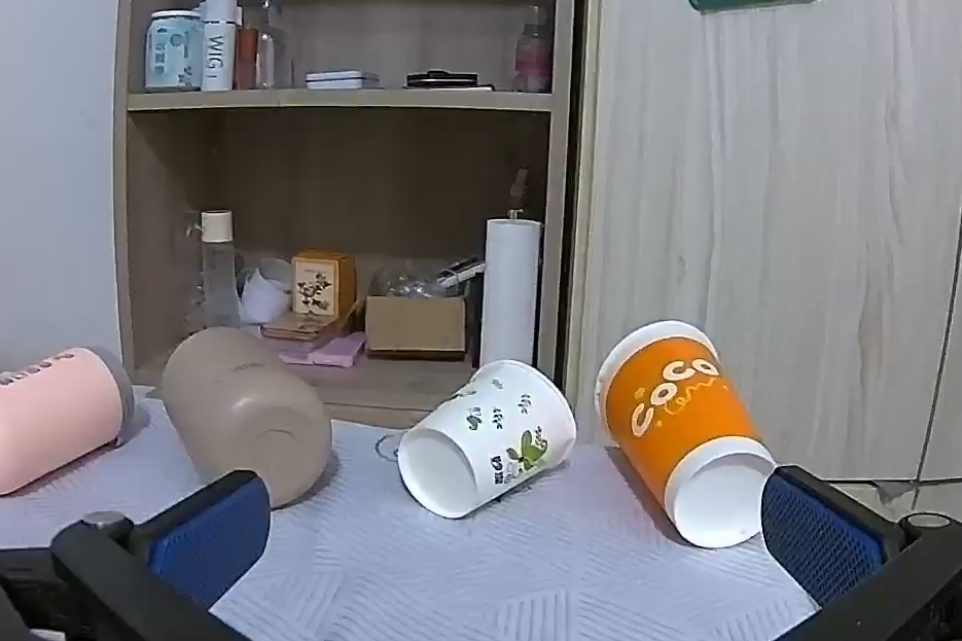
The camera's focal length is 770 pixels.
Give me the width of the orange paper cup, please. In meters, please.
For the orange paper cup, the width is 0.07 m.
what is distance between the orange paper cup at (x=667, y=404) and the pink bottle at (x=15, y=427)
In meters, please.
The vector from the orange paper cup at (x=667, y=404) to the pink bottle at (x=15, y=427) has a length of 0.35 m.
